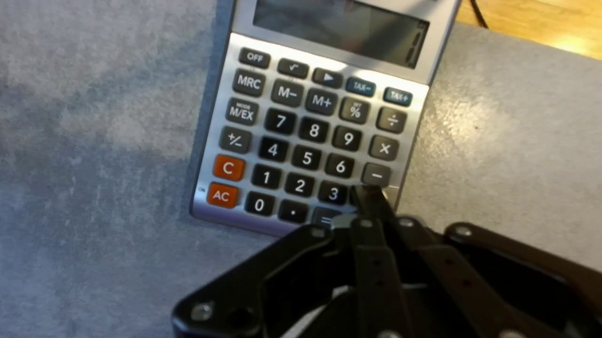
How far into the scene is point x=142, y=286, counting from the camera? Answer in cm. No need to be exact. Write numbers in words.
Eighteen centimetres.
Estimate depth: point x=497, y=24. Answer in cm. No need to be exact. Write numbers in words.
One hundred two centimetres.
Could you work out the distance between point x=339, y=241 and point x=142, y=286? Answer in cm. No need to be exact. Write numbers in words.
Twelve centimetres.
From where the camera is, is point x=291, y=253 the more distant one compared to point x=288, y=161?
Nope.
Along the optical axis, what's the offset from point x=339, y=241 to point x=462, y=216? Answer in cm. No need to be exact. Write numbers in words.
Seven centimetres.
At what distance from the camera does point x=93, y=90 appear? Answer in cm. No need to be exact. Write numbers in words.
Eighteen centimetres.
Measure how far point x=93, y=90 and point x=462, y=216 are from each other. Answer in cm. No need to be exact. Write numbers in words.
Twenty-one centimetres.
